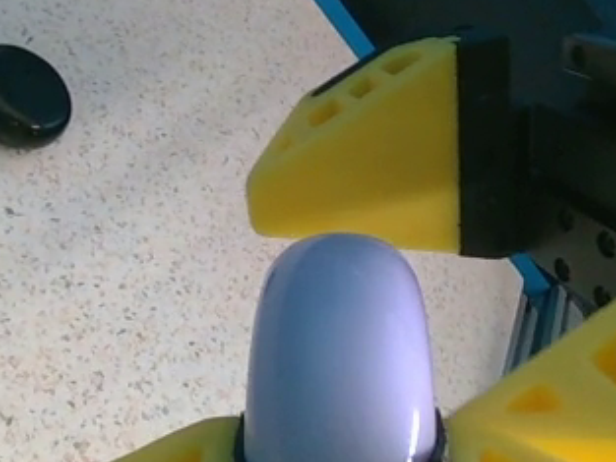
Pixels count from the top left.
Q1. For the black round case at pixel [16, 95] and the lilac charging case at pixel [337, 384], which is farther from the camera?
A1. the black round case

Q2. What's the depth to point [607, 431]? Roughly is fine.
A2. 3 inches

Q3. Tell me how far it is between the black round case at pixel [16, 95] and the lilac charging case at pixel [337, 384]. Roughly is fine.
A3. 11 inches

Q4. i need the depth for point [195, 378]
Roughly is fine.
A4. 14 inches

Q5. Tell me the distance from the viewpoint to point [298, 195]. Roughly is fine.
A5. 7 inches

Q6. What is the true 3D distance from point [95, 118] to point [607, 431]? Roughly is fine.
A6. 13 inches

